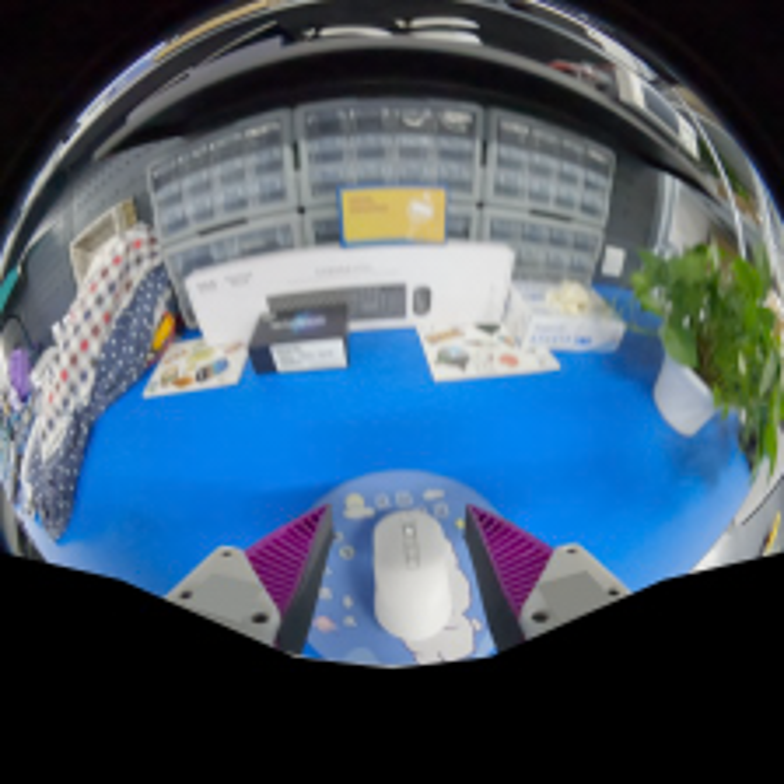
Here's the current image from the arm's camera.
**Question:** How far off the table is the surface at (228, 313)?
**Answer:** Approx. 6.2 cm

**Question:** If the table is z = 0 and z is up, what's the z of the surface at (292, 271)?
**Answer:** Approx. 11.7 cm

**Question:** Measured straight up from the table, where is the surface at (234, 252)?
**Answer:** Approx. 14.7 cm

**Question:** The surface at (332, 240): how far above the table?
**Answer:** Approx. 14.0 cm

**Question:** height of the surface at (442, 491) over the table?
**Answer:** Approx. 0.0 cm

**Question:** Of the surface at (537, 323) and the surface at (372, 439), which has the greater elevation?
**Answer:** The surface at (537, 323)

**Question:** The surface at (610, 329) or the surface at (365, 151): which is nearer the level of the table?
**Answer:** The surface at (610, 329)

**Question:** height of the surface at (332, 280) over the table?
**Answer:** Approx. 9.5 cm

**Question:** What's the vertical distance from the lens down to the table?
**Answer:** Approx. 27.8 cm

